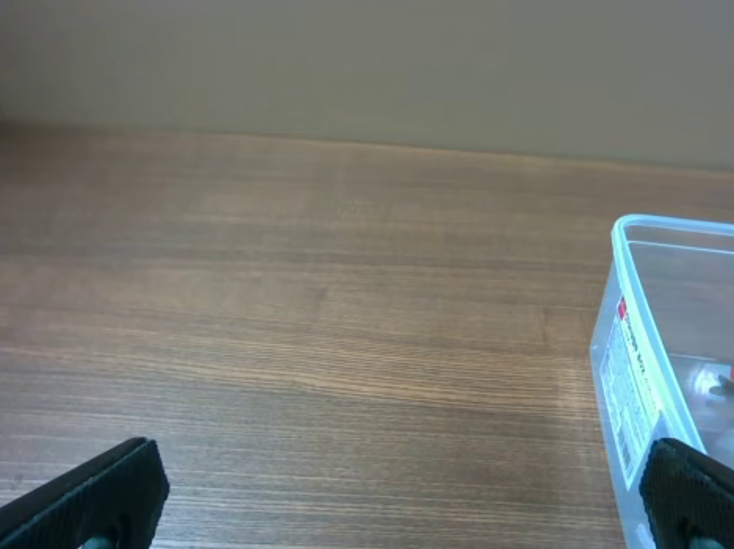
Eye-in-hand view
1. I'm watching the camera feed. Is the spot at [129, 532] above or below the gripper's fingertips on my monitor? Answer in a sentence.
In the shot, the spot at [129, 532] is below the gripper's fingertips.
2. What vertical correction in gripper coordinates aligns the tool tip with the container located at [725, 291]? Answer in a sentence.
It's 6.7 cm down.
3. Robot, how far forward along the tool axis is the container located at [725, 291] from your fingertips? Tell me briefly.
Around 20.2 cm to go.
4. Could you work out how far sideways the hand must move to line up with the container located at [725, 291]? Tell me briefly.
Something like 19.2 cm right.
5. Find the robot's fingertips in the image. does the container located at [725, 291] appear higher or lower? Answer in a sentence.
In the image, the container located at [725, 291] appears higher than the robot's fingertips.
